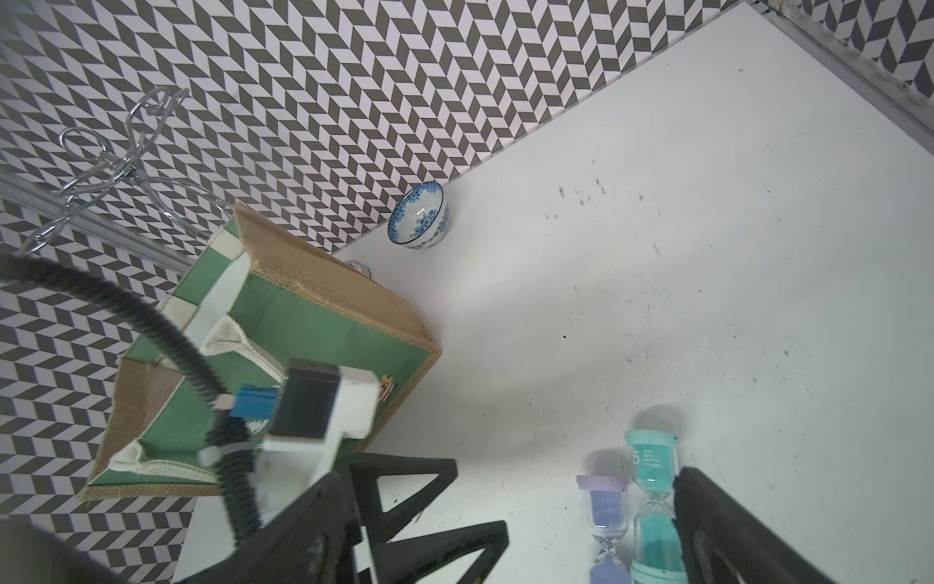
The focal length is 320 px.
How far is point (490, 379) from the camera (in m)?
0.397
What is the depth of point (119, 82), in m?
0.478
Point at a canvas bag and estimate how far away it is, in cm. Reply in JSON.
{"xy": [267, 302], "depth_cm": 30.4}
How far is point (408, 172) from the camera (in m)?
0.635
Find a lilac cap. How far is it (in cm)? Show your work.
Position in the image: (588, 481)
Edges: (577, 482), (624, 484)
Apparent size = √((624 - 577)² + (484 - 482)²) = 47 px
Actual size ≈ 4.0 cm
Distance = focal length × actual size / apparent size = 320 × 4.0 / 47 = 27.2 cm
